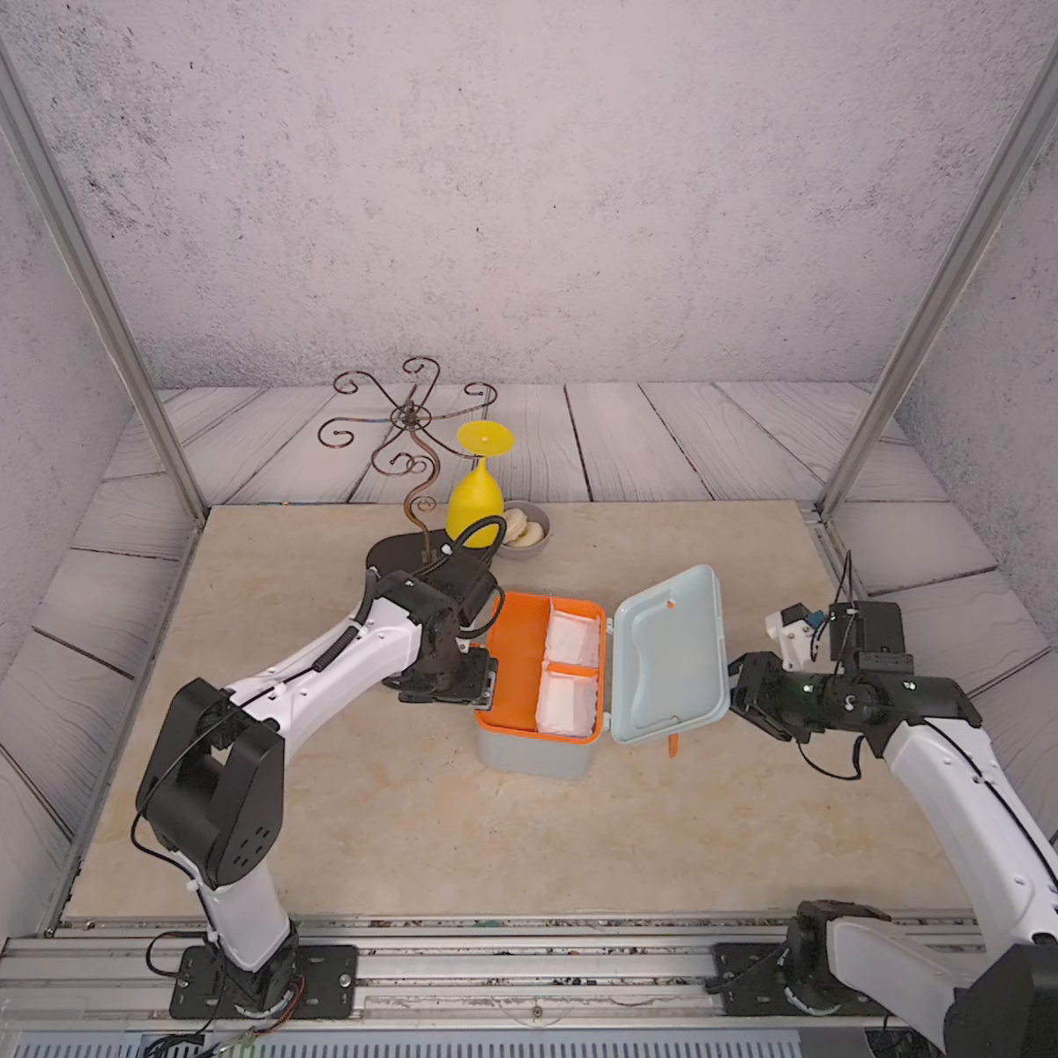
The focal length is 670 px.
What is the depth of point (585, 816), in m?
0.87
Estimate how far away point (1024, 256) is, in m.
0.82
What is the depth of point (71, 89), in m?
0.77
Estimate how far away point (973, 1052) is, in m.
0.42
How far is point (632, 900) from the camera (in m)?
0.81
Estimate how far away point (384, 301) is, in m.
0.97
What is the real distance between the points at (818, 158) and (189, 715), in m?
0.95
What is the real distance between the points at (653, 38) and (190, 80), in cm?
52.7
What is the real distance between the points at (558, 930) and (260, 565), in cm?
73.5
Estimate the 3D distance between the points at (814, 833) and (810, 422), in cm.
66.8
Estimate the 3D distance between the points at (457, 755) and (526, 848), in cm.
15.4
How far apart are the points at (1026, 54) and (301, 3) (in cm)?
80.8
